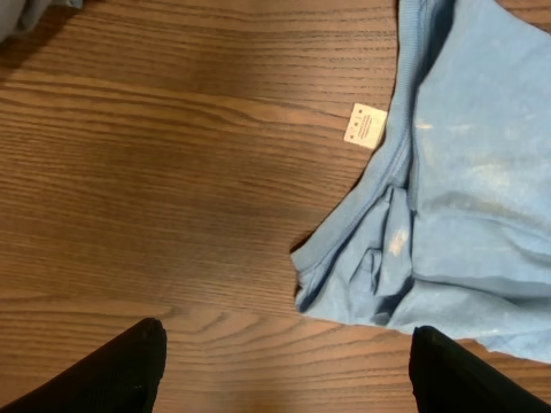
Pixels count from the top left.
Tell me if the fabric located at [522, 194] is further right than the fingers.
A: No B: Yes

B: Yes

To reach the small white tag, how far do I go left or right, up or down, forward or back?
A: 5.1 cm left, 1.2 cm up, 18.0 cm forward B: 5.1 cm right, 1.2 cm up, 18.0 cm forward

B: 5.1 cm right, 1.2 cm up, 18.0 cm forward

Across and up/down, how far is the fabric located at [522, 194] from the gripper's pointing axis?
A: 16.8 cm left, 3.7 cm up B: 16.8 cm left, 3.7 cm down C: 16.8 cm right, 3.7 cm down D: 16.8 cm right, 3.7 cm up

C: 16.8 cm right, 3.7 cm down

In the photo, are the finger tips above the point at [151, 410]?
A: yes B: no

A: yes

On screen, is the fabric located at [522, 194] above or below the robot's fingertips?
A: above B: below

A: above

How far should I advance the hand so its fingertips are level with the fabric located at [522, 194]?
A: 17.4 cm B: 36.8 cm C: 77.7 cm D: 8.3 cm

A: 17.4 cm

